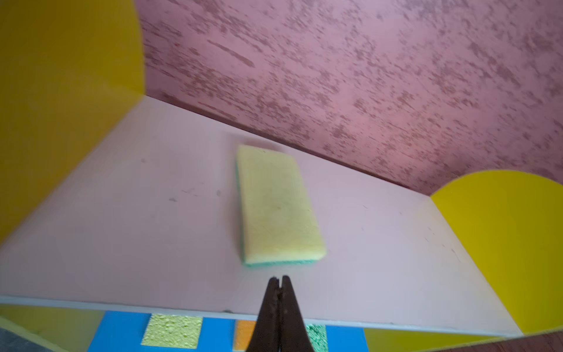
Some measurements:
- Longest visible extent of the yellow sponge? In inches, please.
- about 4.5 inches
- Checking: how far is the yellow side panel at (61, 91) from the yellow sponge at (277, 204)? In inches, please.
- about 6.4 inches
